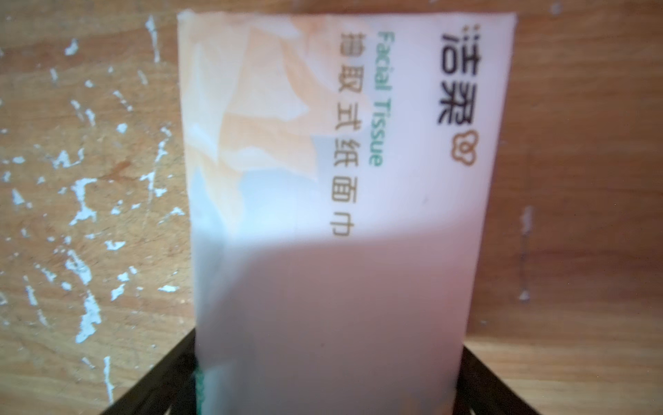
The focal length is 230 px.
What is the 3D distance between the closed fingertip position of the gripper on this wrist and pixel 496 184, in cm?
9.8

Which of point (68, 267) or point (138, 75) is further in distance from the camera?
point (68, 267)

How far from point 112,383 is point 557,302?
10.60 inches

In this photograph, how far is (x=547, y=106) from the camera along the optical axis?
0.324ft

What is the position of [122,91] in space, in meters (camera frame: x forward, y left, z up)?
(0.132, 0.115, 0.059)

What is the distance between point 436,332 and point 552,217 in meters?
0.086

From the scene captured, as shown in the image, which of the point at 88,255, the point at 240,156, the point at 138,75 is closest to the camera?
the point at 240,156

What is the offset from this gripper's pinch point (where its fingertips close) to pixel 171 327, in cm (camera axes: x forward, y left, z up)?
(5.0, 9.6, -2.2)

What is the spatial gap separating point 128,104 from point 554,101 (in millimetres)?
213

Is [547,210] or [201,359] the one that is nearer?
[201,359]

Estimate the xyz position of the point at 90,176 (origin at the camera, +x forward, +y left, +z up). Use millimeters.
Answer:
(142, 144, 15)

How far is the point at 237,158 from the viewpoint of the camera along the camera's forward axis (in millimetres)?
63

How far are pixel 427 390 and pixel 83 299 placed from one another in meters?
0.211

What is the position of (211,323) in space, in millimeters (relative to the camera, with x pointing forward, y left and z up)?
(68, 33, -33)

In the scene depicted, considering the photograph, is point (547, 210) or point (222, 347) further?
point (547, 210)

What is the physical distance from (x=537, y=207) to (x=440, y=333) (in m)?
0.082

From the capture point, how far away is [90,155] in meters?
0.141

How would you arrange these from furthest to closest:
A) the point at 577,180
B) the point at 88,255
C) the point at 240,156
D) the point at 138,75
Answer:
the point at 88,255, the point at 138,75, the point at 577,180, the point at 240,156

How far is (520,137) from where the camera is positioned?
102 millimetres

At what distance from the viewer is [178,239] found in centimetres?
13.7

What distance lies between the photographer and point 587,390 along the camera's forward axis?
10.9 centimetres

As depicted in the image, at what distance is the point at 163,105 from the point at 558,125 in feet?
0.634

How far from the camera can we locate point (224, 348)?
0.068 metres

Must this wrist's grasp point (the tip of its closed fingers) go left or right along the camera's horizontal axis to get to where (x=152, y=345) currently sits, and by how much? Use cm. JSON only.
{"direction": "left", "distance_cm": 11.1}

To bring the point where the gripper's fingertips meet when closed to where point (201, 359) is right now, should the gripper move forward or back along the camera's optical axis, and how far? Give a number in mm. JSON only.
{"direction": "back", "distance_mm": 24}

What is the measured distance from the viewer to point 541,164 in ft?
0.333

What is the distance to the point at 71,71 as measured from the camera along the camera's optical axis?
5.35 inches
